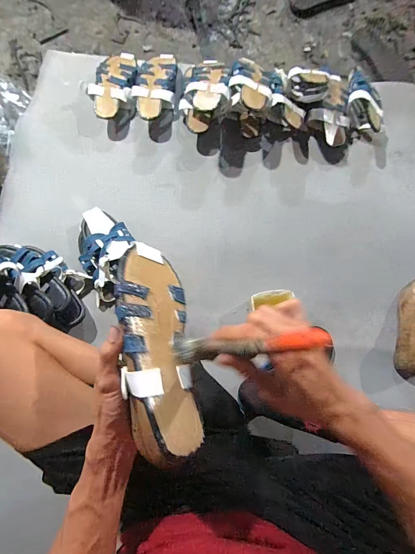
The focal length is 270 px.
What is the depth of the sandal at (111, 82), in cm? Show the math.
Edge pixels: (121, 53), (106, 120)
Real size ≈ 18.7 cm
Size in the image = √((121 - 106)² + (120 - 53)²) = 69 px
Distance from the camera = focal length · real size / size in the image = 270 · 18.7 / 69 = 73.2 cm
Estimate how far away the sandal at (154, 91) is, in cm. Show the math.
Edge pixels: (157, 56), (150, 121)
Real size ≈ 17.5 cm
Size in the image = √((157 - 150)² + (121 - 56)²) = 65 px
Distance from the camera = focal length · real size / size in the image = 270 · 17.5 / 65 = 72.7 cm
